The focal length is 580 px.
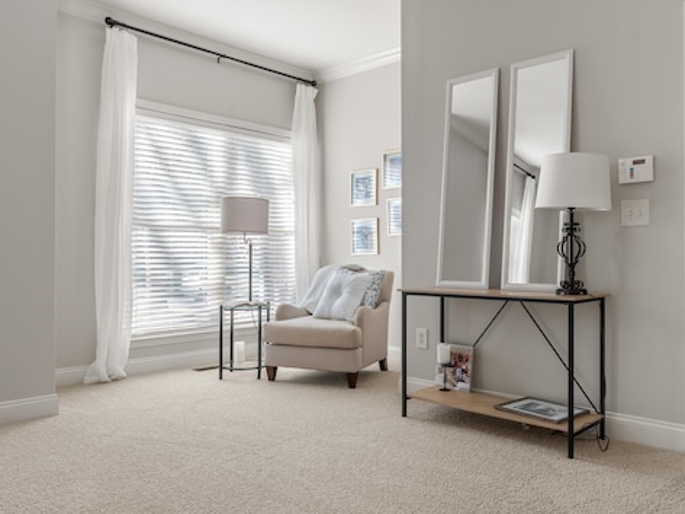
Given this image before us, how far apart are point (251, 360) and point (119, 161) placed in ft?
6.53

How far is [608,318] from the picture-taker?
113 inches

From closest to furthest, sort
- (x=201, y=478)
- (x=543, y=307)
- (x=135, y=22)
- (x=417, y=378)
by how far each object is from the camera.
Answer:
(x=201, y=478) < (x=543, y=307) < (x=417, y=378) < (x=135, y=22)

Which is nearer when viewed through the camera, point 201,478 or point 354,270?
point 201,478

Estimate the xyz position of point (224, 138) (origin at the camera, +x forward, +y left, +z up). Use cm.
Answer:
(532, 105, 106)

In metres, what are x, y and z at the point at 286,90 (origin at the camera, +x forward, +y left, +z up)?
(5.77, 0.54, 1.62)

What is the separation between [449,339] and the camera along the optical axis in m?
3.59

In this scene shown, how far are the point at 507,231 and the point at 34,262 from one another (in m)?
2.72

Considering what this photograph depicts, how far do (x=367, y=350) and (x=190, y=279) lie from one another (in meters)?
1.74

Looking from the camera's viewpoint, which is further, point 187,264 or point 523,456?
point 187,264

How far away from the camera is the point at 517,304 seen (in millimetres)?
3240

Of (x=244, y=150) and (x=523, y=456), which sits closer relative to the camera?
(x=523, y=456)

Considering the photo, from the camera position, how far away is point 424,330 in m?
3.75

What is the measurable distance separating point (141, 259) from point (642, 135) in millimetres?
3725

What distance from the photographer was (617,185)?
9.28 feet

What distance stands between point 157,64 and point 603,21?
3470 millimetres

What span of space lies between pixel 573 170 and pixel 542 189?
18 centimetres

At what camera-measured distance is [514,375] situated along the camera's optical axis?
128 inches

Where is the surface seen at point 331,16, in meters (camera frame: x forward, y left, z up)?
(4.56, 0.08, 1.86)

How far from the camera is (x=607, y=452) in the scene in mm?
2646

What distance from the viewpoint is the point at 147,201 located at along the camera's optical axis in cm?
483

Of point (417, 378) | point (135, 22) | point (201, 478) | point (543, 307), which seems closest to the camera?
point (201, 478)

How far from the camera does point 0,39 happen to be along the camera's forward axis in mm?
3432
